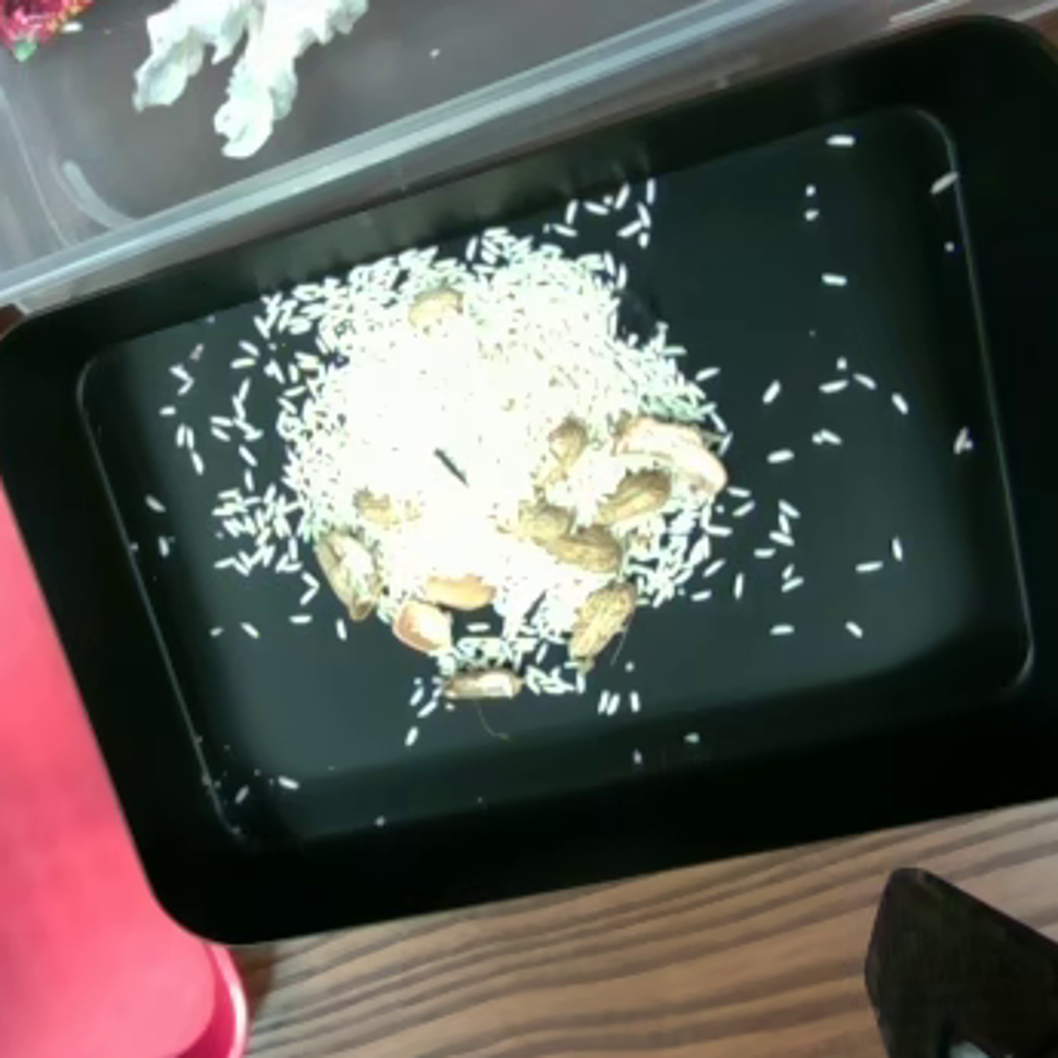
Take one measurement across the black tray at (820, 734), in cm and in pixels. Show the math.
Real size ~ 19.5 cm
Edge pixels: (501, 163), (713, 858)
Size in the image = sqrt((713 - 501)**2 + (858 - 163)**2) = 727 px
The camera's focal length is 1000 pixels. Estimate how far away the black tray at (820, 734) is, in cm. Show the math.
Depth = focal length * real size / size in the image = 1000 * 19.5 / 727 = 26.8 cm
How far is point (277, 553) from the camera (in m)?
0.296
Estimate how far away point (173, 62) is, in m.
0.252
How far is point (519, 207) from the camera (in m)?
0.264
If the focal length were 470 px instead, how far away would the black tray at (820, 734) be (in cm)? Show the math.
Depth = focal length * real size / size in the image = 470 * 19.5 / 727 = 12.6 cm
